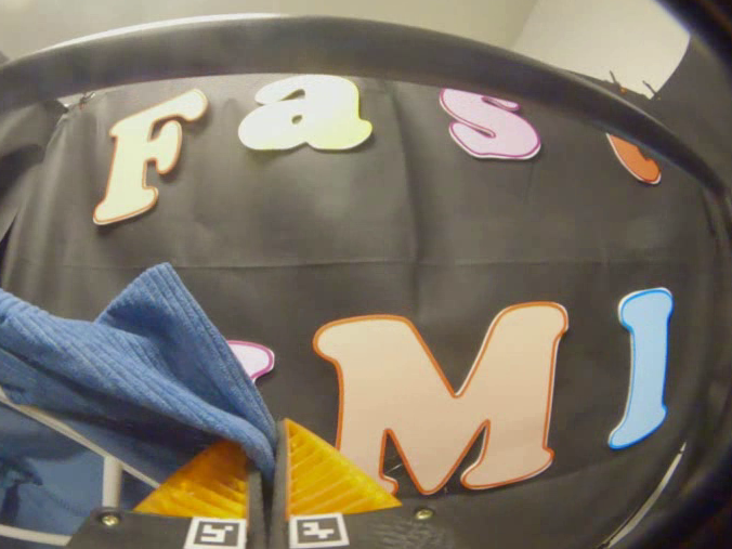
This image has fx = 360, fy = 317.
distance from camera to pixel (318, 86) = 24.7 inches
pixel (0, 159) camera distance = 16.6 inches
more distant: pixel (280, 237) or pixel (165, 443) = Pixel (280, 237)
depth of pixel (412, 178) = 21.6 inches
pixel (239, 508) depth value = 2.7 inches
